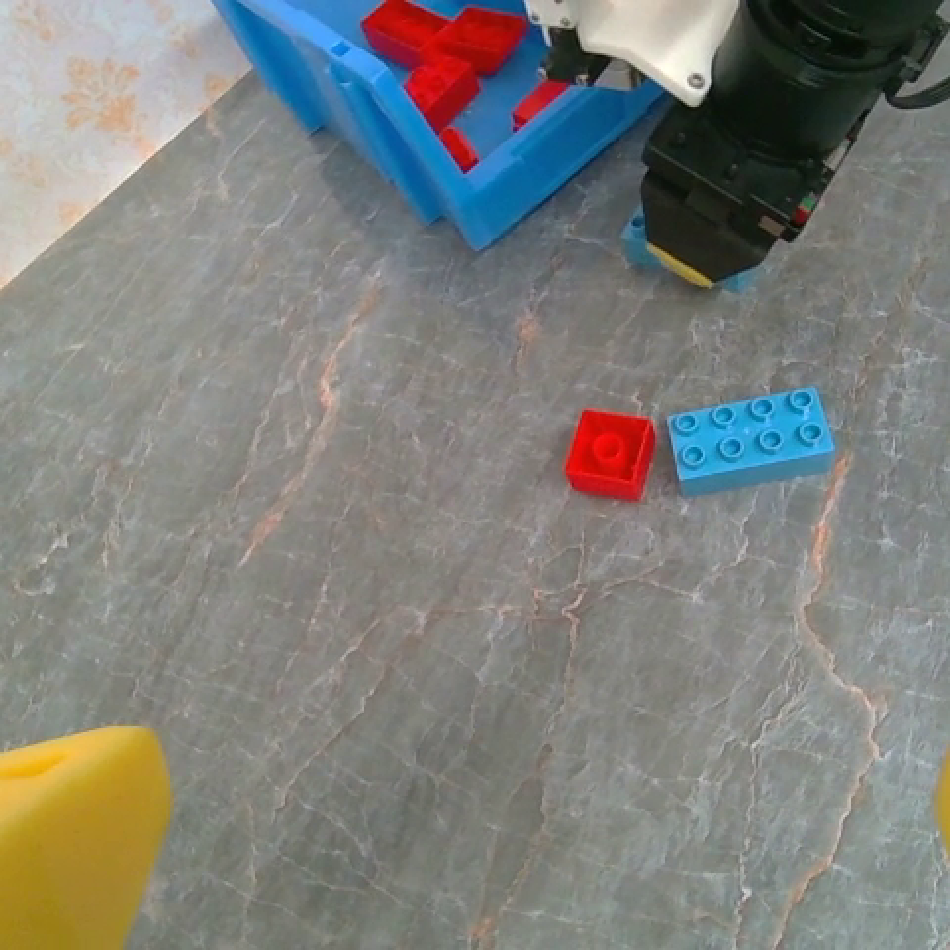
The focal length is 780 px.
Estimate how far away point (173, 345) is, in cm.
46.1
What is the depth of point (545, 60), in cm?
31.3
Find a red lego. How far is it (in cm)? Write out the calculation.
Pixel: (614, 444)
Endpoints: (602, 493), (618, 414)
Span in pixels = sqrt((618 - 602)^2 + (493 - 414)^2) = 81 px
Physical span ≈ 3.5 cm
Depth = focal length * physical span / span in pixels = 780 * 3.5 / 81 = 33.7 cm
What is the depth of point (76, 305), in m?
0.500
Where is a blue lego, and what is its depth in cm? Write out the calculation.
Pixel: (759, 440)
Endpoints: (675, 457), (829, 427)
Span in pixels = sqrt((829 - 675)^2 + (457 - 427)^2) = 157 px
Physical span ≈ 6.3 cm
Depth = focal length * physical span / span in pixels = 780 * 6.3 / 157 = 31.3 cm
